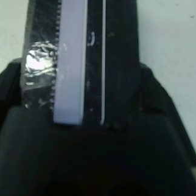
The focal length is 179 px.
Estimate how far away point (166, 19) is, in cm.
14.8
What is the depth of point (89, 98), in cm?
8.2
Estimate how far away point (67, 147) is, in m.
0.050
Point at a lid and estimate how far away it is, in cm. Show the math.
Location: (75, 53)
Edges: (25, 31), (137, 38)
Size in the image = sqrt((137 - 25)**2 + (38 - 31)**2) = 112 px
Real size ~ 5.7 cm
Depth = focal length * real size / size in the image = 179 * 5.7 / 112 = 9.1 cm
